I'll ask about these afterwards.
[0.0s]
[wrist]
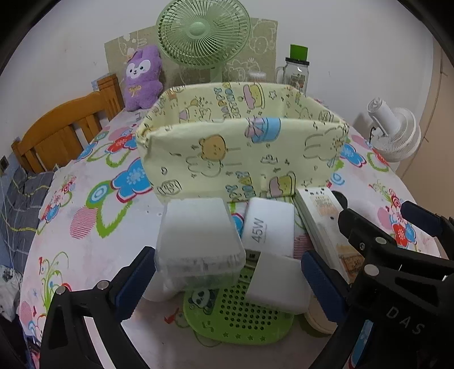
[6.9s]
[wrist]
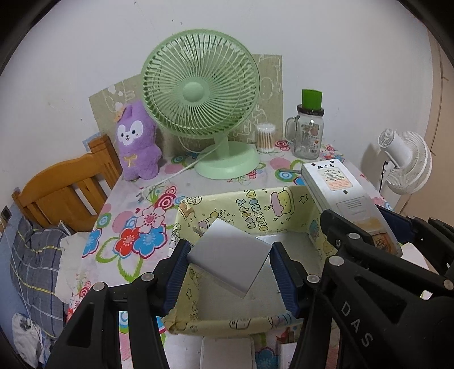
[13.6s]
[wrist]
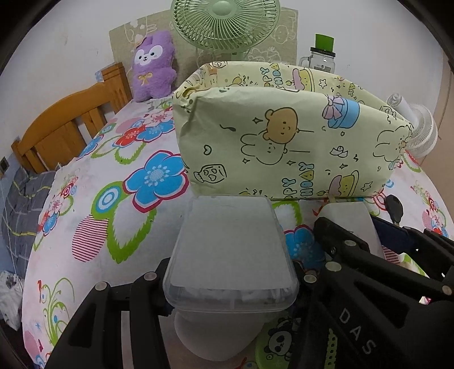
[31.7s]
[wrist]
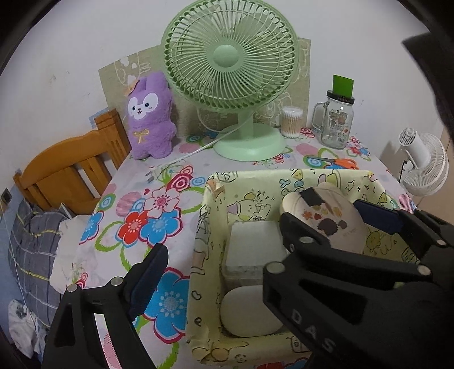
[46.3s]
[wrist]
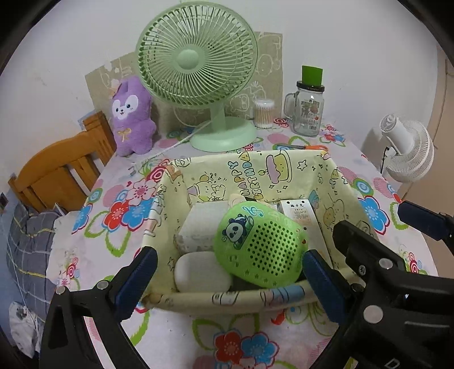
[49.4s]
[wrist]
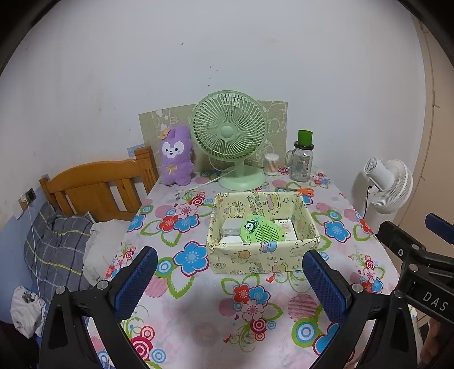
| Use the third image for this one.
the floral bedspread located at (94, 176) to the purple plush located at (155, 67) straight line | 339 mm |
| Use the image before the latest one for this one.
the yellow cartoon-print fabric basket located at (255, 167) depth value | 203 mm |
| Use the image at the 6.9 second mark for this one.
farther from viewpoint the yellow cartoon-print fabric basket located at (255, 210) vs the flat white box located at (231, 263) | the yellow cartoon-print fabric basket |
